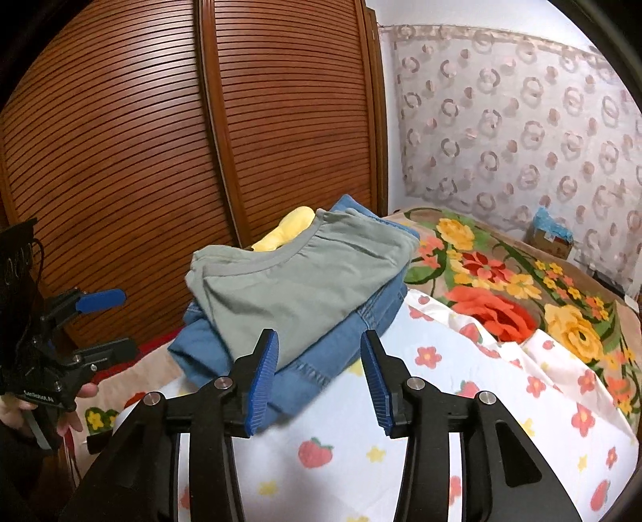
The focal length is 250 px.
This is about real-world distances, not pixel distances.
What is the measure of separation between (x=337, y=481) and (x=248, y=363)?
17.1 cm

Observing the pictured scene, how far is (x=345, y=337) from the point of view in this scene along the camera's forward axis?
0.800 ft

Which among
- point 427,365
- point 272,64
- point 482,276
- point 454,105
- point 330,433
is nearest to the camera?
point 330,433

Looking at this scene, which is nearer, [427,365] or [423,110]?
[427,365]

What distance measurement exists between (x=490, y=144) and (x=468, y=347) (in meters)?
1.648

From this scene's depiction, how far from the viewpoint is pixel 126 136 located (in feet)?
1.379

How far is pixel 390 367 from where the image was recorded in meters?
0.089

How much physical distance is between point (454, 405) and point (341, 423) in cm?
18.2

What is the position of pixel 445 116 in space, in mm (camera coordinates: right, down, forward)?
(895, -1121, 1333)

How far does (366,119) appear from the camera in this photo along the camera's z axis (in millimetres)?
922

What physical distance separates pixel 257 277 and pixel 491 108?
5.897 feet

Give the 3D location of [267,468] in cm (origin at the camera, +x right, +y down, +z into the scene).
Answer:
(-4.6, 17.8, 18.3)

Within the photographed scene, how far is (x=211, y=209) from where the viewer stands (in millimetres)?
684

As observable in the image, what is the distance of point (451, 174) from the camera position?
5.066 feet

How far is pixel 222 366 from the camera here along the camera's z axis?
0.218m

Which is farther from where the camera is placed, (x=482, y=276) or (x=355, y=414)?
(x=482, y=276)

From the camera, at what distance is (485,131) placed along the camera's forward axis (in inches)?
46.58
